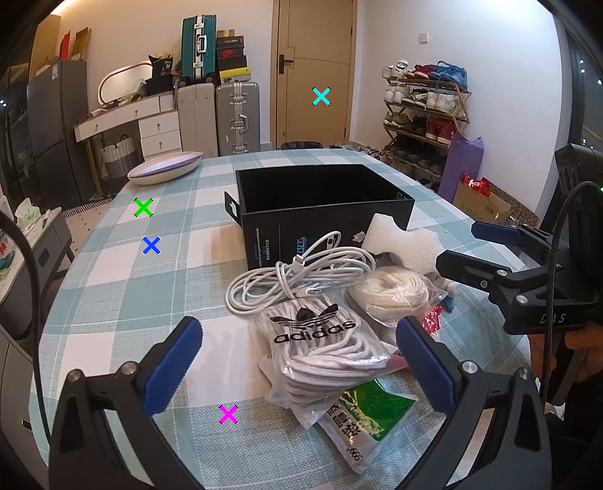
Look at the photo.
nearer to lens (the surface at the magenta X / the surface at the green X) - the surface at the magenta X
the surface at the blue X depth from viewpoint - 10 in
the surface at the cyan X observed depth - 82 in
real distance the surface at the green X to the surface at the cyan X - 95 in
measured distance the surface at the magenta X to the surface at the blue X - 9 in
